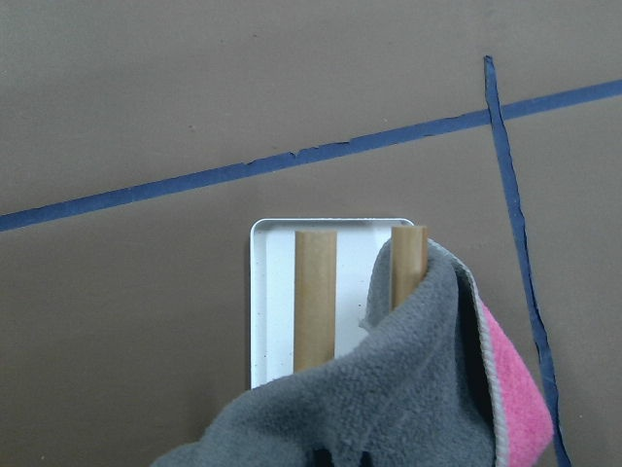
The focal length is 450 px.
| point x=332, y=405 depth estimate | 134 mm |
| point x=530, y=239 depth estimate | 299 mm |
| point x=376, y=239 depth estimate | 295 mm |
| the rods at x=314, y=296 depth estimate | 161 mm |
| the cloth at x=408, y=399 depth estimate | 136 mm |
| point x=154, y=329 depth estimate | 294 mm |
